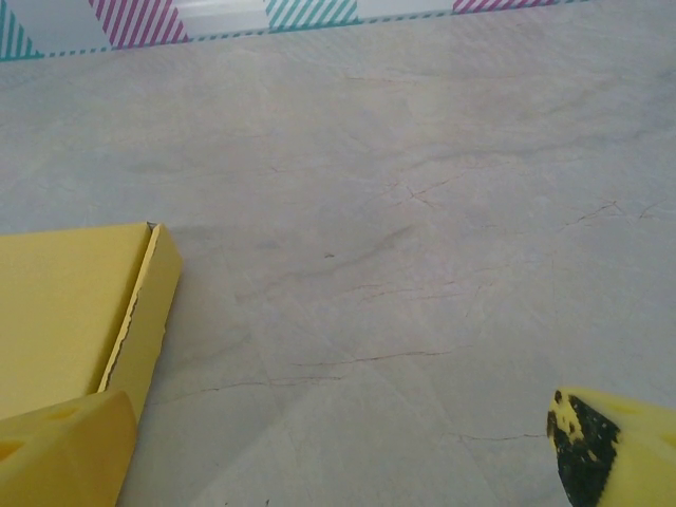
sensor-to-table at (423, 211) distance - 8.7 inches
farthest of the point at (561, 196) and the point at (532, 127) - The point at (532, 127)
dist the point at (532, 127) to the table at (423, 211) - 3.9 inches
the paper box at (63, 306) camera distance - 6.6 inches
